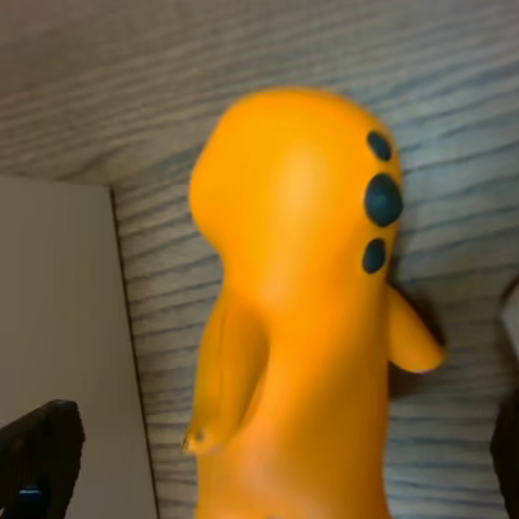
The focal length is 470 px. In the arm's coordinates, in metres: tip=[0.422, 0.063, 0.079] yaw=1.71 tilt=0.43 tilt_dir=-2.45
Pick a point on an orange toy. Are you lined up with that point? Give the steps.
Orange toy: pixel (299, 178)
Going straight down, the gripper lands at: (304, 385)
Error right in the image ~ -0.002 m
Error up in the image ~ 0.053 m
Image right, in the arm's axes = (cos(yaw), sin(yaw)) = (cos(1.71), sin(1.71)) = (-0.139, 0.990)
Image up, in the arm's axes = (-sin(yaw), cos(yaw)) = (-0.990, -0.139)
Move = error right * image right + error up * image up = -0.002 * (-0.139, 0.990) + 0.053 * (-0.990, -0.139) = (-0.052, -0.009) m
Goal = tip + move = (0.422, 0.063) + (-0.052, -0.009) = (0.370, 0.054) m
Length of the move = sqrt((-0.052)**2 + (-0.009)**2) = 0.053 m
Lined up (within 0.02 m)? 0.053 >= 0.02, so no
